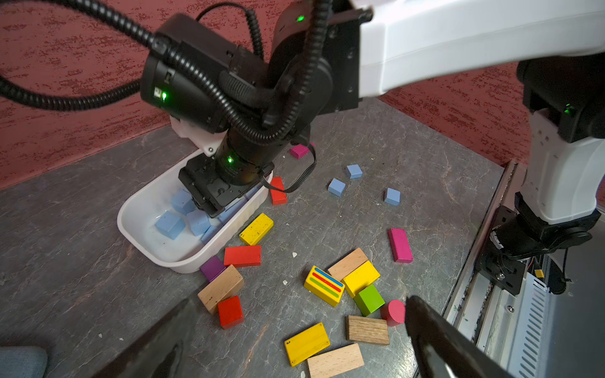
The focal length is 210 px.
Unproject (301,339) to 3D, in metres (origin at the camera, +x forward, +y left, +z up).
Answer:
(0.298, -0.002, -0.200)

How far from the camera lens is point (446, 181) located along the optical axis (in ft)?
1.763

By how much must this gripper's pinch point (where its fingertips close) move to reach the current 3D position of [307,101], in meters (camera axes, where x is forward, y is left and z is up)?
(0.051, -0.005, 0.105)

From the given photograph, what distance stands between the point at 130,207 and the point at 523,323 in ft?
2.200

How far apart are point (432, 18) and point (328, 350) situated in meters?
0.363

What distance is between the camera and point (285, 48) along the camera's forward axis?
0.143 m

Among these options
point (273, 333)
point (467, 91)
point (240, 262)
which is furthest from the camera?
point (467, 91)

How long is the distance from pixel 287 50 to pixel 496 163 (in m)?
0.723

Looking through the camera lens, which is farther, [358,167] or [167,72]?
[358,167]

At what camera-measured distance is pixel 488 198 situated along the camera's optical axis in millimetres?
517

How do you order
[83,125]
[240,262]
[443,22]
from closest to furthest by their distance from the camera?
[443,22] < [240,262] < [83,125]

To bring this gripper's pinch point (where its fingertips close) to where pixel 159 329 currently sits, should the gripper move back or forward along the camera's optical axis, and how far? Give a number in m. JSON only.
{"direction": "back", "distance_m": 0.020}

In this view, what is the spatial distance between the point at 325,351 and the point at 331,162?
14.46 inches

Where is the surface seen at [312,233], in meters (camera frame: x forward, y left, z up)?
(0.412, -0.023, -0.085)

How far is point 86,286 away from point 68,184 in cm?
22.8

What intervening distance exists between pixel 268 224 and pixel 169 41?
305mm

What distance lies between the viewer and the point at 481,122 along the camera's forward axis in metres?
0.618

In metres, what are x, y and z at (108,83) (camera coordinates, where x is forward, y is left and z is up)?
(0.445, 0.403, 0.204)

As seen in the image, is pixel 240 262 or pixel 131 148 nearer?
pixel 240 262

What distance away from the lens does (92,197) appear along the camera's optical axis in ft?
1.358

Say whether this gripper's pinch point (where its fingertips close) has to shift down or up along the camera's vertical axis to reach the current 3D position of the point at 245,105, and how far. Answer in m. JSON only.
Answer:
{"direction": "up", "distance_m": 0.110}

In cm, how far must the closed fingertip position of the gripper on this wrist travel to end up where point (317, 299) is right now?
27.6

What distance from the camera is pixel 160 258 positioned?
0.351 metres

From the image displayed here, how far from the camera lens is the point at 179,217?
37.2 cm

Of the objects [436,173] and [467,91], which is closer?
[436,173]

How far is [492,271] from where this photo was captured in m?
0.390

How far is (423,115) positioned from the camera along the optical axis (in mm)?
722
